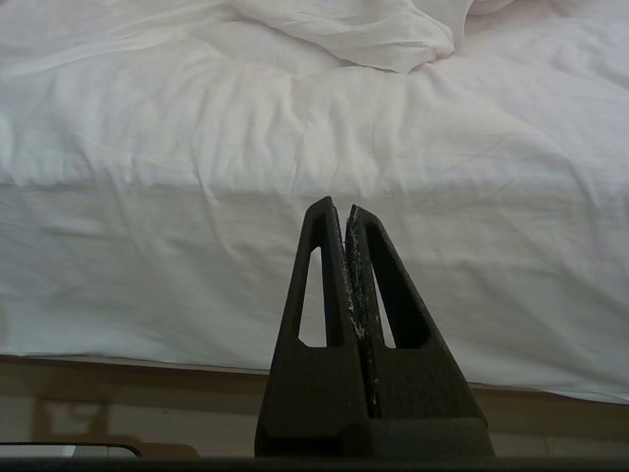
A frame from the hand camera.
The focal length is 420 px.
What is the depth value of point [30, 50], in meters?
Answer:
approx. 0.424 meters
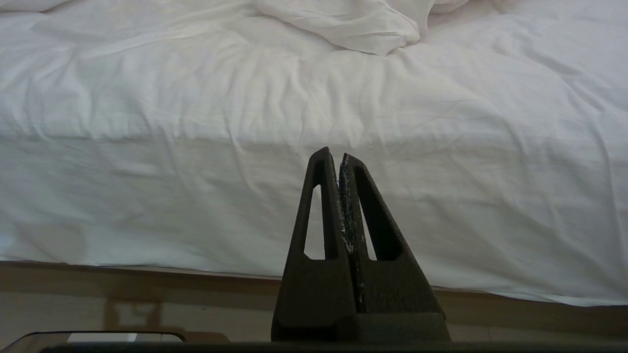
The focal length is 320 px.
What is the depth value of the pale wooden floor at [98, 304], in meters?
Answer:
approx. 0.746 meters
